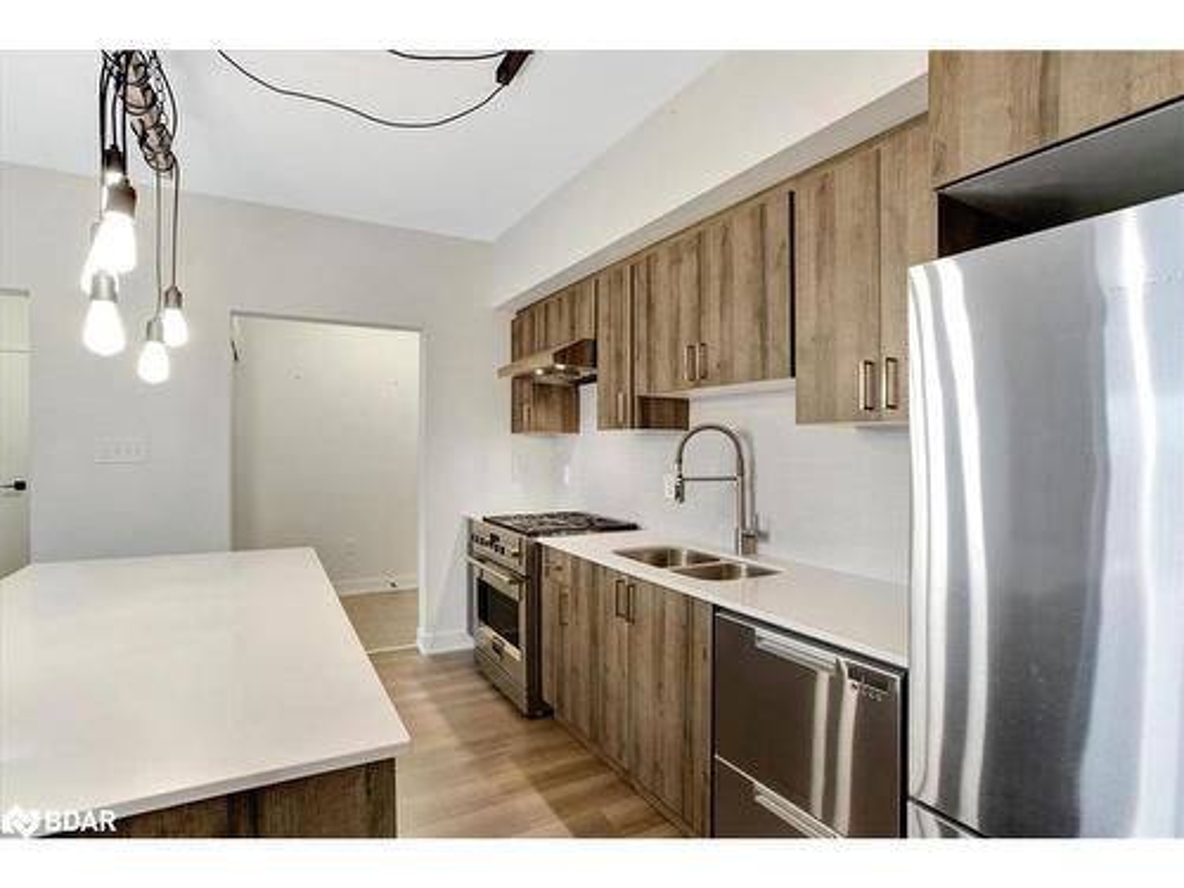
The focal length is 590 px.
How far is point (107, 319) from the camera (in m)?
1.372
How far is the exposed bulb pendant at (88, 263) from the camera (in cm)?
131.4
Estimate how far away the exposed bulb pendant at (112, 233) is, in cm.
123.7
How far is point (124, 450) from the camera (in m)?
2.982
